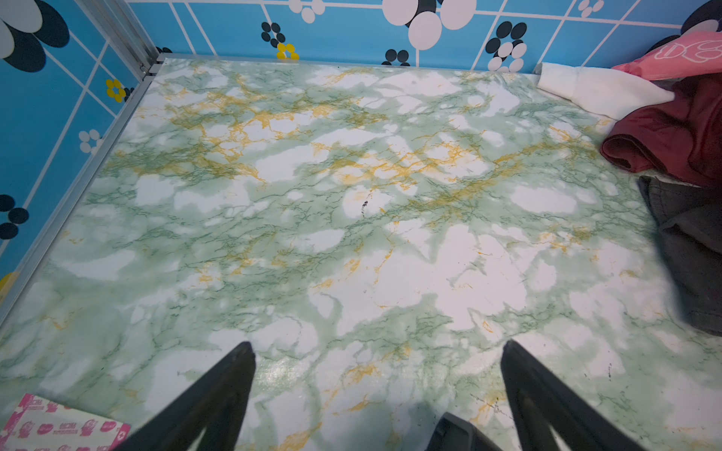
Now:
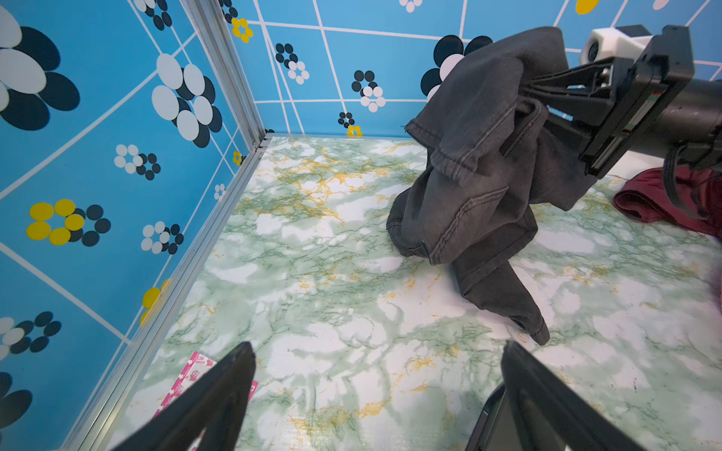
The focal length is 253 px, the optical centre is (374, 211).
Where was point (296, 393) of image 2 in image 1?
hidden
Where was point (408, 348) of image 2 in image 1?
[346, 354]
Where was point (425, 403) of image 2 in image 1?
[364, 425]
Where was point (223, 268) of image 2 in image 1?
[81, 260]
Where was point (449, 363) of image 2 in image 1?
[398, 369]
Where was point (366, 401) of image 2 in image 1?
[287, 433]
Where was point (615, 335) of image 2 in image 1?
[592, 313]
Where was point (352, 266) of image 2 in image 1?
[275, 246]
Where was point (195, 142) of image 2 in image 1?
[12, 63]
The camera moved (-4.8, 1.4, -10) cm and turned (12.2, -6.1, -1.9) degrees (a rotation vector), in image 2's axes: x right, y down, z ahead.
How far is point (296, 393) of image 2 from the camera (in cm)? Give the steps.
Match in image 1: hidden, so can't triangulate
Depth by eye: about 27.6 cm
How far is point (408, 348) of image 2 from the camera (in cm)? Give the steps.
Match in image 1: (346, 354)
Lens distortion: small, but non-square pixels can throw off triangulation
Depth by eye: about 30.2 cm
